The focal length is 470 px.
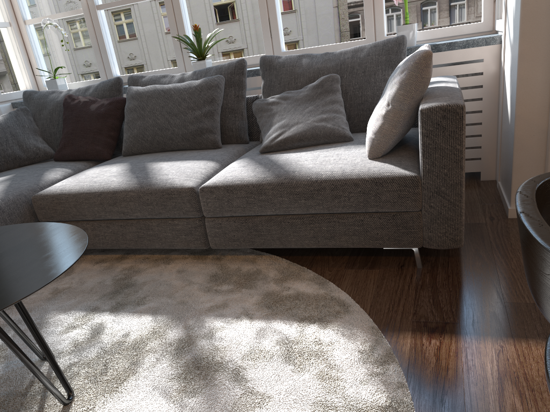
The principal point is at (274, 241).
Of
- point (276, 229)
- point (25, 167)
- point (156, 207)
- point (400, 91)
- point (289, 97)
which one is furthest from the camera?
point (25, 167)

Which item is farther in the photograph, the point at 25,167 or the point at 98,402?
the point at 25,167

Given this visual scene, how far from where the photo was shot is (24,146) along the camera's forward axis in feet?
9.98

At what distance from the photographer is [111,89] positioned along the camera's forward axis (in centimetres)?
306

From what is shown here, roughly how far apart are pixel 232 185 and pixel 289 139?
451mm

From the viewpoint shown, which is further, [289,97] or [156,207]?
[289,97]

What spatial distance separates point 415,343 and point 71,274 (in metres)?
1.73

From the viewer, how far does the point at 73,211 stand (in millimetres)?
2357

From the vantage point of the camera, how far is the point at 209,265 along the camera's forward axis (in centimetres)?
226

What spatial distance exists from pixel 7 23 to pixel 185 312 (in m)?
3.18

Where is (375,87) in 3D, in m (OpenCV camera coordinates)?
(0.52, -0.81, 2.48)

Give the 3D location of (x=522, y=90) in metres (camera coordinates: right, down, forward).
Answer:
(1.08, -0.66, 2.08)

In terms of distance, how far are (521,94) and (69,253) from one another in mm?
1941

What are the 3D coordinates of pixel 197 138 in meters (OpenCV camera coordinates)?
(-0.44, -0.59, 2.69)

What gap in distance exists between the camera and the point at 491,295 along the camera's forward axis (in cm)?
169

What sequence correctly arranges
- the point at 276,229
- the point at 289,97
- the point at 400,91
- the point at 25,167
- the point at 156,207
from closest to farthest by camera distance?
the point at 400,91 → the point at 276,229 → the point at 156,207 → the point at 289,97 → the point at 25,167

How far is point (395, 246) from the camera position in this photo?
6.34 feet

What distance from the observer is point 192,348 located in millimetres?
1635

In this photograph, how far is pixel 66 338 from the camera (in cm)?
181

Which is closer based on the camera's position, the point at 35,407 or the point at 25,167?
the point at 35,407

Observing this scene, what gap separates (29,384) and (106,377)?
0.87 feet

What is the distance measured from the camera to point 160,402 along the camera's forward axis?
1395mm

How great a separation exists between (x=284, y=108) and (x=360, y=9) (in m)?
56.2
